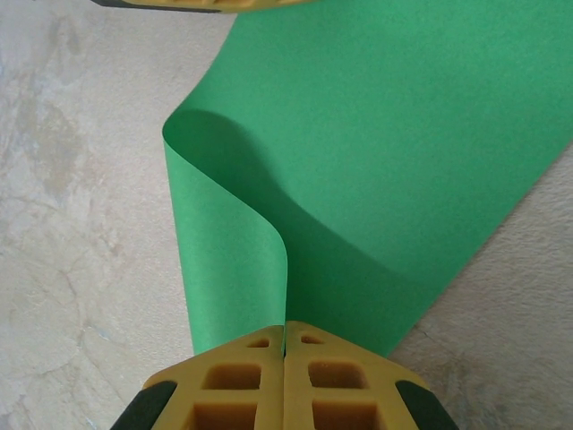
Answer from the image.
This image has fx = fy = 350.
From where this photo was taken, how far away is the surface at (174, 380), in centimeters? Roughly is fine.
Estimated at 6 cm.

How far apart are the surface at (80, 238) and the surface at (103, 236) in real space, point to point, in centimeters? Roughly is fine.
Straight line: 2 cm.

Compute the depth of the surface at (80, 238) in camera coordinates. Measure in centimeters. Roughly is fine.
Somewhere near 17 cm.

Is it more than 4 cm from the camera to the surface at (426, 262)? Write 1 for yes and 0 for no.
1

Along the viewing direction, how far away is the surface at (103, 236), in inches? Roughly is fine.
Somewhere near 6 in.

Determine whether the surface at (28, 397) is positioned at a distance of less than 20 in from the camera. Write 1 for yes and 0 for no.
1

